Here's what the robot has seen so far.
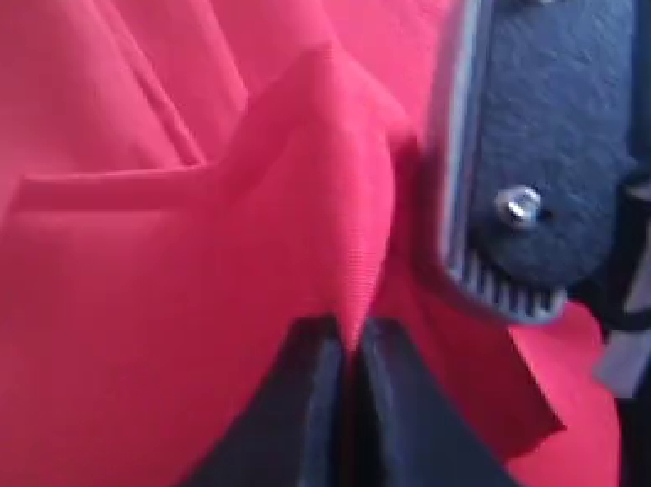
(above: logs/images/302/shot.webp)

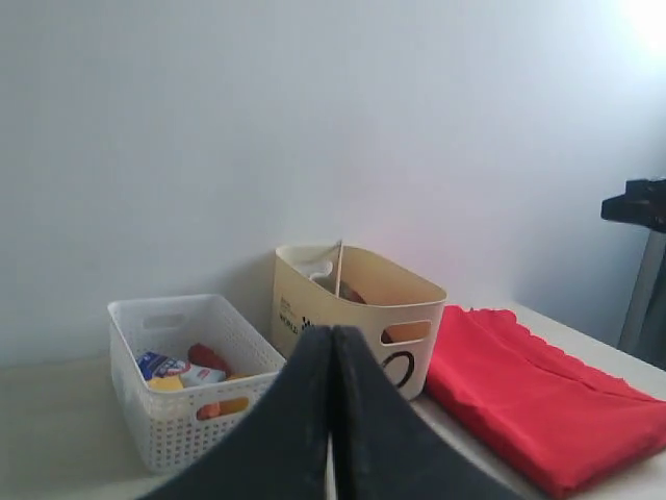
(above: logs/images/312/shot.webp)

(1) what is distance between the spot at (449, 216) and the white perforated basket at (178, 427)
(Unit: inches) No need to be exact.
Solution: Somewhere around 23 inches.
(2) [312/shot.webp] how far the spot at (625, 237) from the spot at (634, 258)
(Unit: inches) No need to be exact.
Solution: roughly 4 inches
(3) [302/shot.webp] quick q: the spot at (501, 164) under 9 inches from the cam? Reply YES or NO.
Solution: YES.
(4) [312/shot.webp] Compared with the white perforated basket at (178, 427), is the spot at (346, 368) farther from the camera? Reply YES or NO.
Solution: NO.
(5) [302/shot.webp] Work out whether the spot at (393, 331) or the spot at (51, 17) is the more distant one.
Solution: The spot at (51, 17) is deeper.
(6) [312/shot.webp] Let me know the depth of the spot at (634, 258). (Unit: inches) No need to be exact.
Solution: The spot at (634, 258) sits about 52 inches away.
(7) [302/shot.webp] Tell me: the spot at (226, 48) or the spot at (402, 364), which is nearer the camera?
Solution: The spot at (402, 364) is nearer.
